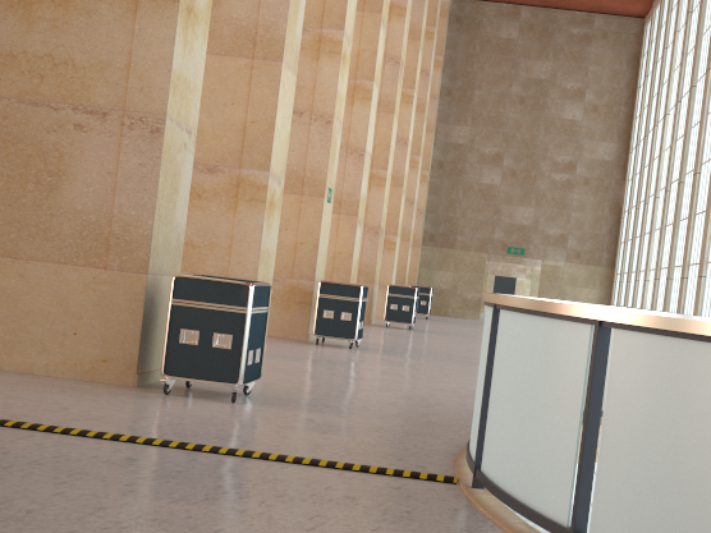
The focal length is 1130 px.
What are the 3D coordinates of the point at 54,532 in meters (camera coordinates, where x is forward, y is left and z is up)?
(7.12, 1.85, -1.64)

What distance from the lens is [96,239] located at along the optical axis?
1506 centimetres

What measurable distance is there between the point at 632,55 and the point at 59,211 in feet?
165

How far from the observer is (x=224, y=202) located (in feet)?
70.9

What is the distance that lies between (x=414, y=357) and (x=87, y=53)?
1332cm

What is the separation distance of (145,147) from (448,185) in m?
47.5

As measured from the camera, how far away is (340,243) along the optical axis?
114 ft

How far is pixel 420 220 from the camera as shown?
199ft

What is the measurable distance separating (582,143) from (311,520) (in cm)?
5491

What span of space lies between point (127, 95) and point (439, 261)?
155ft

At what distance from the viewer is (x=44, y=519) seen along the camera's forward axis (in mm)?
7419

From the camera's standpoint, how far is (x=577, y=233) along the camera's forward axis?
200 feet

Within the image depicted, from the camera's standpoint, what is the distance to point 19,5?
15.3 m

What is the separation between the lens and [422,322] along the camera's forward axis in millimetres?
48728

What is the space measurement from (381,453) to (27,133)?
6831 millimetres

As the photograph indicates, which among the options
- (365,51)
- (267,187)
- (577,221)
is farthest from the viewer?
(577,221)

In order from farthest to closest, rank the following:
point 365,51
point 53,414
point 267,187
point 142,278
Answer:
1. point 365,51
2. point 267,187
3. point 142,278
4. point 53,414

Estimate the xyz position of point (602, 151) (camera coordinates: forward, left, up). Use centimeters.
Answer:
(6075, -1343, 626)

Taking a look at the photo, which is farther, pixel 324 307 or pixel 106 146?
pixel 324 307

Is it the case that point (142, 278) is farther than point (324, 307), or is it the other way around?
point (324, 307)

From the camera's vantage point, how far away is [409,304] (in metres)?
39.9

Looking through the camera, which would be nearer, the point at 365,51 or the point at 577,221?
the point at 365,51

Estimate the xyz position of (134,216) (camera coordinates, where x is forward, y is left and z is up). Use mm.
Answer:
(14970, 2840, 640)
